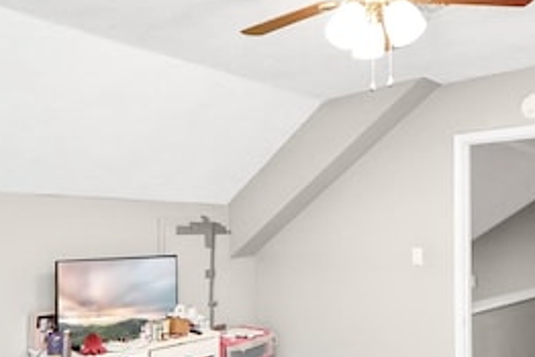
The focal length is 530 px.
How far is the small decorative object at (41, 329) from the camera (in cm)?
319.9
